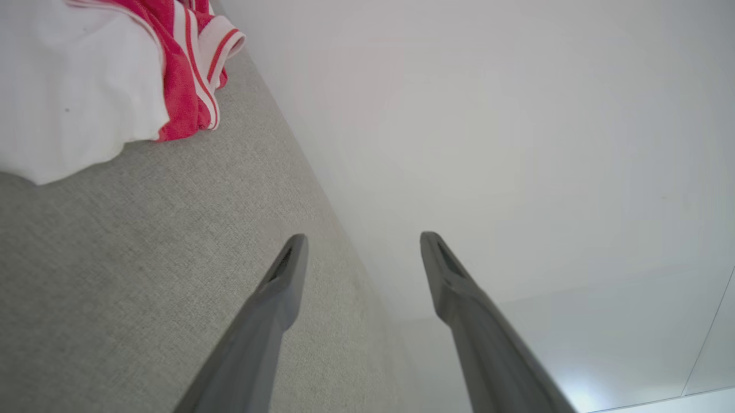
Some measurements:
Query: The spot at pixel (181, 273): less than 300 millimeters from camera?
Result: yes
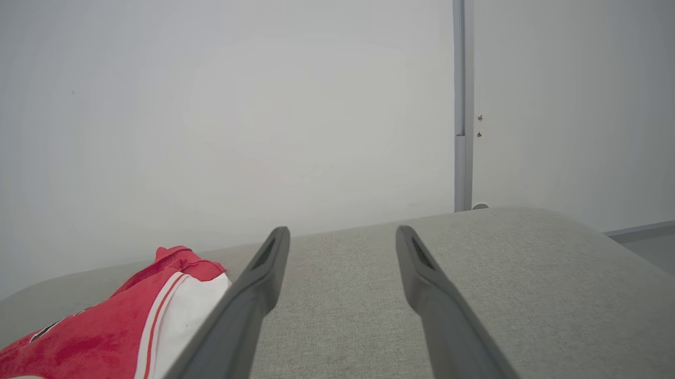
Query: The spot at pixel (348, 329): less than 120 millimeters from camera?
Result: no
